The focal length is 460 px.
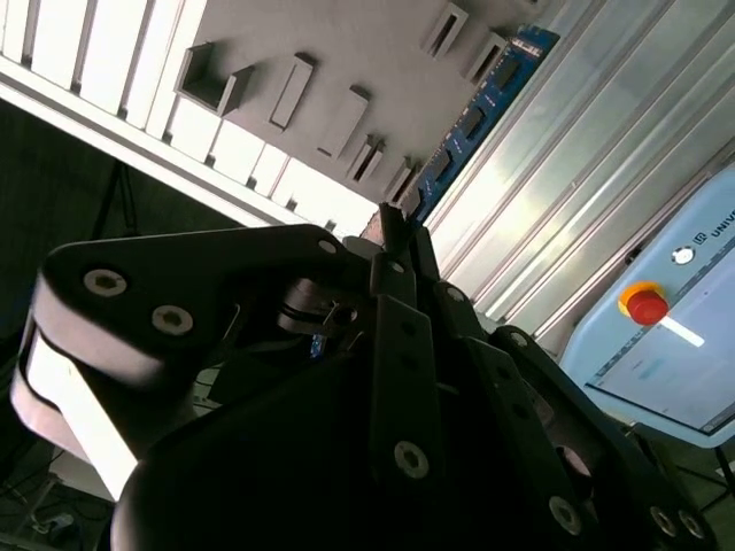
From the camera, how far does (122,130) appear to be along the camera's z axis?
15.21 inches

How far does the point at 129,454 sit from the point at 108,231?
1478 mm

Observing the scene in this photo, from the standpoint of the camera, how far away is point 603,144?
0.362 metres

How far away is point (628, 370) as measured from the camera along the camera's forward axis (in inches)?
17.23

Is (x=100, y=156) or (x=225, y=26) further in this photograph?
(x=100, y=156)

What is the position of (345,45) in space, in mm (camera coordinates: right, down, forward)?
(-15, -168, 333)

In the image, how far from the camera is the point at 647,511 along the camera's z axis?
0.267ft

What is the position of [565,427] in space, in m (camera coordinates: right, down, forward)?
(0.045, 0.035, 0.103)

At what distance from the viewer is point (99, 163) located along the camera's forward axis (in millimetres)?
1271

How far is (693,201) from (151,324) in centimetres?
40.4

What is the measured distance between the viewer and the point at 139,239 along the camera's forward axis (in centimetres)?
8.5

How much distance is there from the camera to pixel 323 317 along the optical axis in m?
0.111

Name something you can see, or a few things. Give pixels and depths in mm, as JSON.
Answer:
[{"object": "ram", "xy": [482, 109], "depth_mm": 141}, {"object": "tray", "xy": [378, 56], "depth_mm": 336}]

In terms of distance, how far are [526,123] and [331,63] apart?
6.27 inches

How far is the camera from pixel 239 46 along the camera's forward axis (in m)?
0.339

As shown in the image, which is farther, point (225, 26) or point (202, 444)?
point (225, 26)

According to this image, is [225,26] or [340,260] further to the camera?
[225,26]

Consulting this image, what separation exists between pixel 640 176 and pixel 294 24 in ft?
0.985
